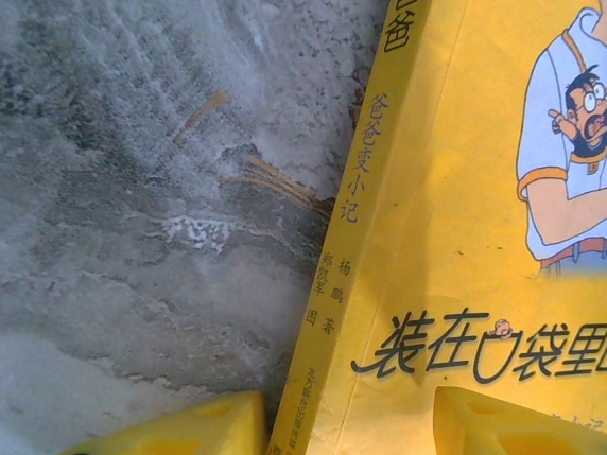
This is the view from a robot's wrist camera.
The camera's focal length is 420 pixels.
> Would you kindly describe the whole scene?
A yellow book with Chinese writing on its cover and spine lies on a worn, mottled grey surface. Its cover shows a cartoon person in a white shirt with a small bearded man in glasses at the chest. The yellow tips of a gripper reach in from the bottom edge.
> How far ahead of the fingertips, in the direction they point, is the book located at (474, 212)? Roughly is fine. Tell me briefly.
Approx. 15 millimeters.
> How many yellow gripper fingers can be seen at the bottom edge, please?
Two
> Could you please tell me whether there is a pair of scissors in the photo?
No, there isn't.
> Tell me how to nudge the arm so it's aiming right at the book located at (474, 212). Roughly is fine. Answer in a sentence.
The offset is 27 millimeters right and 42 millimeters up.
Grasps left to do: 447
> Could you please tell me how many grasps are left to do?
447 grasps
